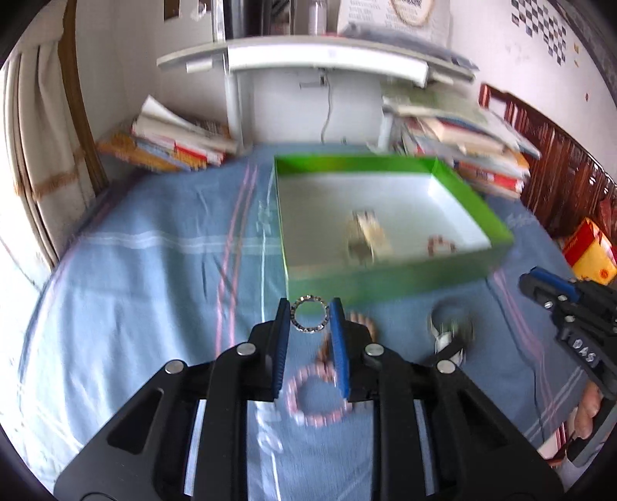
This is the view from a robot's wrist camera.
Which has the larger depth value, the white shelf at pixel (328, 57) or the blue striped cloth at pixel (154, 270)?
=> The more distant is the blue striped cloth.
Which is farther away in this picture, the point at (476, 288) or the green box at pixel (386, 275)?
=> The point at (476, 288).
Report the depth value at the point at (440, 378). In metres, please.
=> Roughly 0.058 m from the viewpoint.
